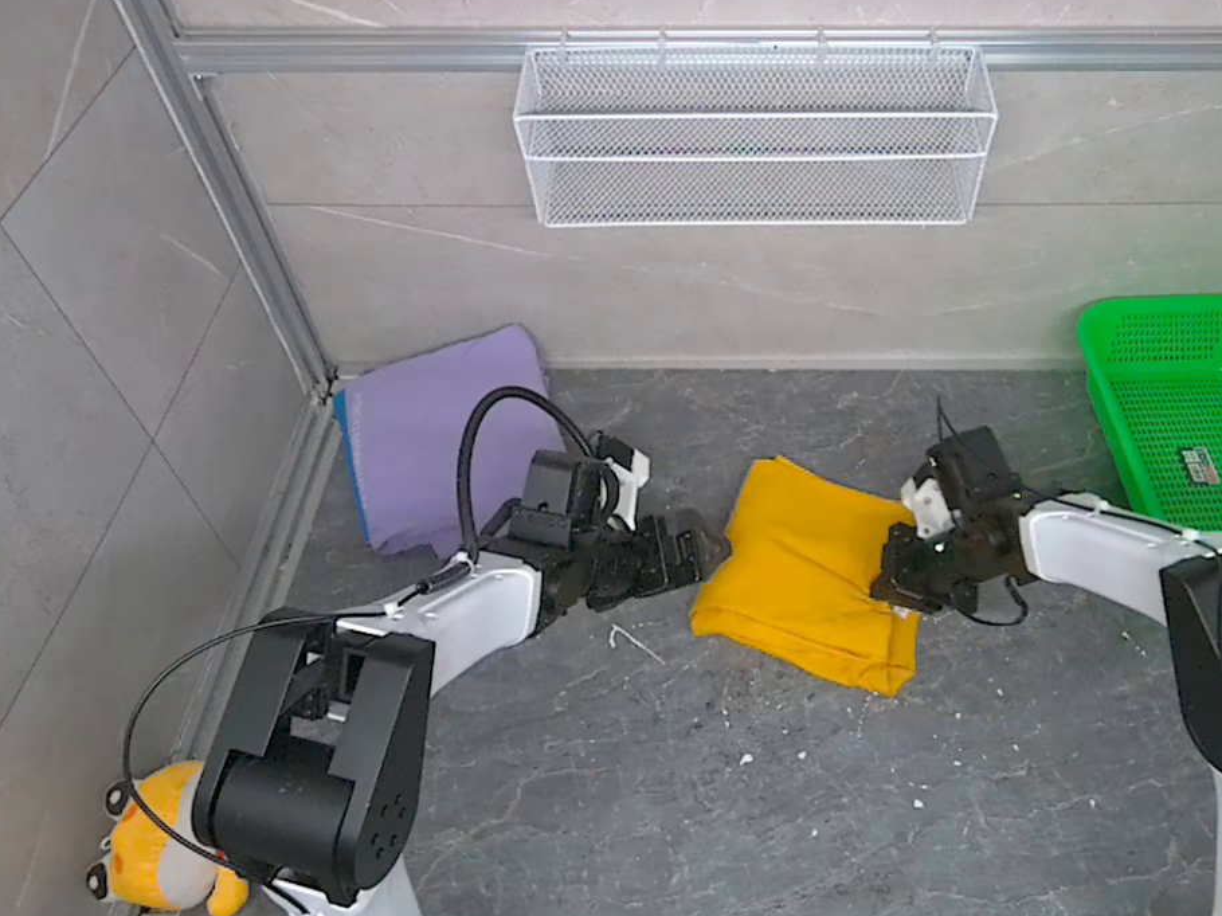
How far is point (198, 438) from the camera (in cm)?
100.4
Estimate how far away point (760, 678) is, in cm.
96.3
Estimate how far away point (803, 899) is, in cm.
83.2
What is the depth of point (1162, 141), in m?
1.031
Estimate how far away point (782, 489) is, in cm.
107.5
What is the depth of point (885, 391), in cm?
121.6
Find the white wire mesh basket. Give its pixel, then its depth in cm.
(598, 147), 90.0 cm
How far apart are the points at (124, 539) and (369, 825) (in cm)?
53.2
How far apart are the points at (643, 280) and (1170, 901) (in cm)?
83.0
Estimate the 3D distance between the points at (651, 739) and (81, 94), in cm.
75.2
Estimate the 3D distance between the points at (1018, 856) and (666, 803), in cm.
31.4
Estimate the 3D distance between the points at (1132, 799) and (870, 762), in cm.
23.9
